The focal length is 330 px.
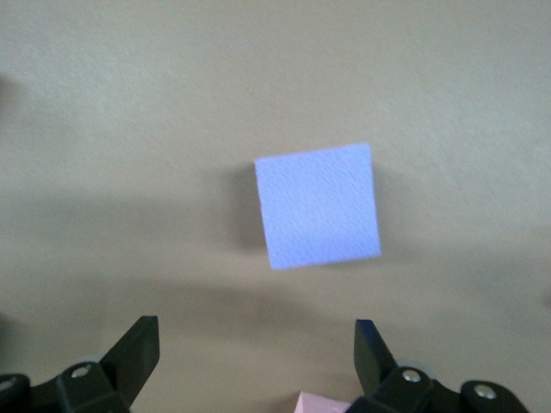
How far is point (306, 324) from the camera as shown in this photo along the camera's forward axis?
24.2 cm

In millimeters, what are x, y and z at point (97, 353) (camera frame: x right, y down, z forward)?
(-135, 107, 247)

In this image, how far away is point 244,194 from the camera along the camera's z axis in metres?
0.23

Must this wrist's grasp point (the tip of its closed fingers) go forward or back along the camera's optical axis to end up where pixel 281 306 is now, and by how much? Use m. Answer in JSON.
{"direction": "forward", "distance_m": 0.077}

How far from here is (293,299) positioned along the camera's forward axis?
0.788 ft

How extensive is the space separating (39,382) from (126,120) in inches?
8.17

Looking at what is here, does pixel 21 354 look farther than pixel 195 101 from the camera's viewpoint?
Yes

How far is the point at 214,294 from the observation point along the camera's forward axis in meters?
0.24

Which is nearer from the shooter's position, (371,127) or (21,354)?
(371,127)

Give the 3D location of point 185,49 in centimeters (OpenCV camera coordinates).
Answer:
(-6.2, -10.8, 22.2)

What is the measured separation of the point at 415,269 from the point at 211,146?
0.17 meters

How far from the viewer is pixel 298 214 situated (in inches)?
6.76

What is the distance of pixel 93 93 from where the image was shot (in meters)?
0.23

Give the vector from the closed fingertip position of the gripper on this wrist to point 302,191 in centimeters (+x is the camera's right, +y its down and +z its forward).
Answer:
(2.3, -7.2, 0.6)

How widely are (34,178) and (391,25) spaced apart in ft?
0.87

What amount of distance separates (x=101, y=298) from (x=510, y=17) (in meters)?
0.34

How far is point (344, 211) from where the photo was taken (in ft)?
0.56

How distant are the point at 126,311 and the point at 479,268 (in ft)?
0.84

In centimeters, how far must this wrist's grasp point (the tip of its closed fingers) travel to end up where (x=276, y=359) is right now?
9.4

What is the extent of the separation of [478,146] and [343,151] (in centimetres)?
12.1

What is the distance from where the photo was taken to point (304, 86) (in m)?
0.22

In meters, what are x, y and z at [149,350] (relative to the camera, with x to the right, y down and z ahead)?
(-0.054, 0.059, 0.140)

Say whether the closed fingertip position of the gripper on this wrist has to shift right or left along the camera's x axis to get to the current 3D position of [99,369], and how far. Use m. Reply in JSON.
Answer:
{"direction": "left", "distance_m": 0.047}

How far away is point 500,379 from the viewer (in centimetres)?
24.6
